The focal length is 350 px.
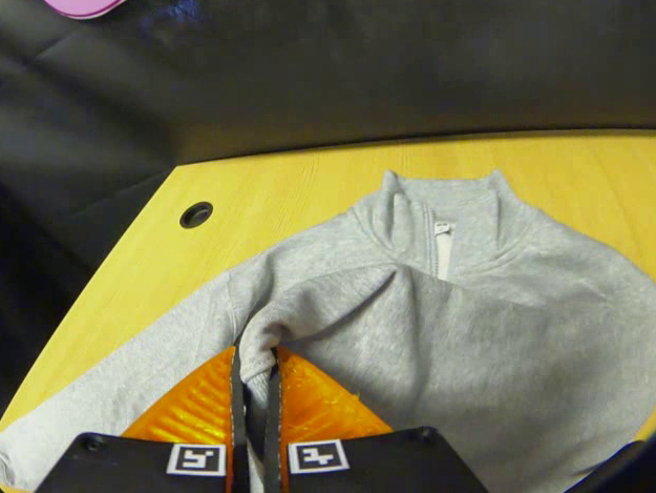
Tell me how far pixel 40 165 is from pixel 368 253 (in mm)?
591

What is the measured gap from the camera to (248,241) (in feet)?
1.252

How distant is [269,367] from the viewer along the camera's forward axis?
0.122 m

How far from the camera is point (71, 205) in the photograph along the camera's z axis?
0.504 meters

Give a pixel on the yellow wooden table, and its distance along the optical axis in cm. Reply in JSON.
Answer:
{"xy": [297, 187], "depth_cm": 42.1}

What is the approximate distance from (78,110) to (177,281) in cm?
35.0

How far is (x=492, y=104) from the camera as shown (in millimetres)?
341

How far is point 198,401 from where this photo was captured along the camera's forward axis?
9.5cm

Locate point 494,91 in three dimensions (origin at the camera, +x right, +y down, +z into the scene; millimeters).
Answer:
(210, -192, 326)

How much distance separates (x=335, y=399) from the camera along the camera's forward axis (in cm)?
10.3

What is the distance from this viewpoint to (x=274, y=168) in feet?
1.497

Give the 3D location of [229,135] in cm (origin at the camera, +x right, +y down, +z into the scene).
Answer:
(-13.4, -17.6, 43.1)

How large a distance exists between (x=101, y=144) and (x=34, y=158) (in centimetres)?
16.5

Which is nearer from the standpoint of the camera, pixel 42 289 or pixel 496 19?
pixel 496 19

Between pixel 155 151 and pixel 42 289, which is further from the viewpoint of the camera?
pixel 42 289

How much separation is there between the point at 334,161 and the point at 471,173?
182 millimetres

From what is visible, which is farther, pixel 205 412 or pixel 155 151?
pixel 155 151

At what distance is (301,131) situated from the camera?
42.2 centimetres
